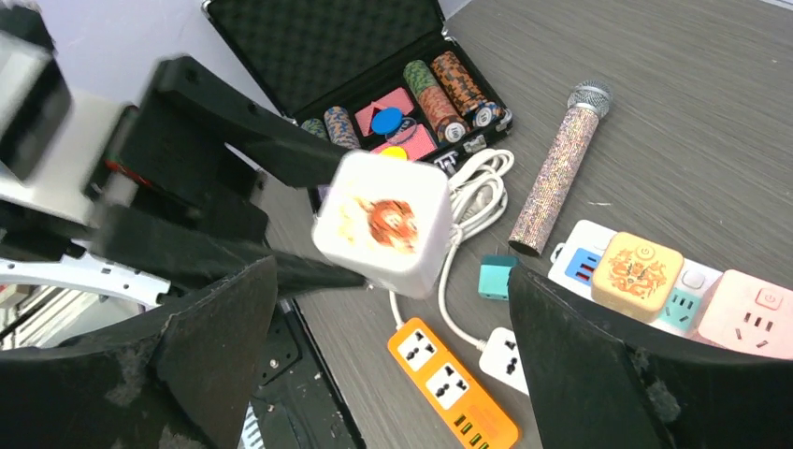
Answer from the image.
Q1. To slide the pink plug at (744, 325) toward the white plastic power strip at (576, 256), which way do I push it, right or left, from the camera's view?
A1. left

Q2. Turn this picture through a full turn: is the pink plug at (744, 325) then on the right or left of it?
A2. right

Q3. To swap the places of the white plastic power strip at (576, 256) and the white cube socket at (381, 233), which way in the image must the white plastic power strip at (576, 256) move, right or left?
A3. left

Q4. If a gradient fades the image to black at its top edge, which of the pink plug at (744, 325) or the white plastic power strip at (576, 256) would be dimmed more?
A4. the white plastic power strip

